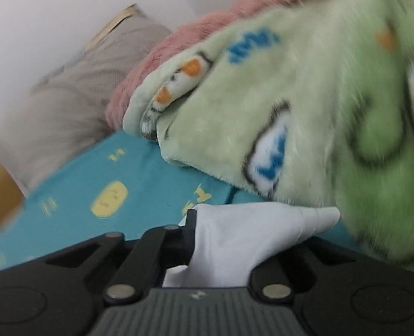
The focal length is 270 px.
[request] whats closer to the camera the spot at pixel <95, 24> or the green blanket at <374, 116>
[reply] the green blanket at <374, 116>
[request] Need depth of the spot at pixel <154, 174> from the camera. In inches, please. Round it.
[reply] about 16 in
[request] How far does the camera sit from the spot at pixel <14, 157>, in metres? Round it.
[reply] about 0.62 m
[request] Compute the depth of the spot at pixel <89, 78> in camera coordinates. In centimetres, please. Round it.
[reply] about 66 cm
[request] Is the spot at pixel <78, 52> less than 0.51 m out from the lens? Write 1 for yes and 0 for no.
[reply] 0
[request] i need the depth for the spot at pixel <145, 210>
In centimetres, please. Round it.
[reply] about 34 cm
